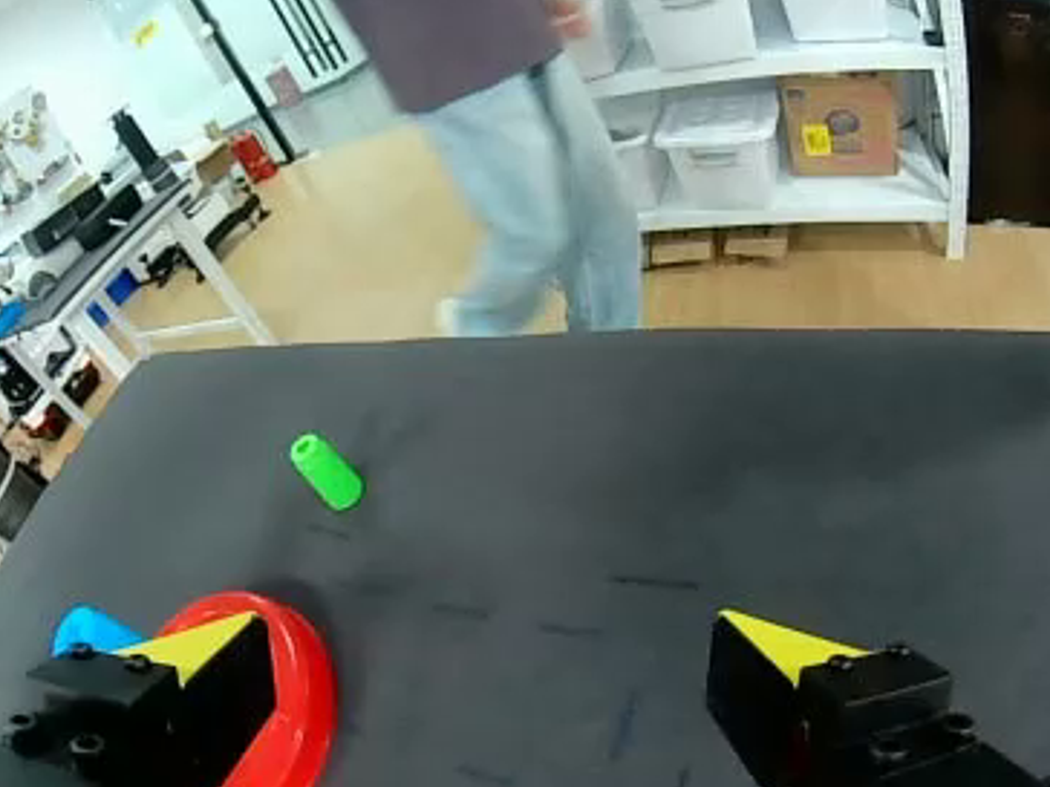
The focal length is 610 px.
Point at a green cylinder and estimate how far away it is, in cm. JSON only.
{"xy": [318, 459], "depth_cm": 38.4}
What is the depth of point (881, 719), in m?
0.07
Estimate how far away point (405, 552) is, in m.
0.36
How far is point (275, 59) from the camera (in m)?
3.31
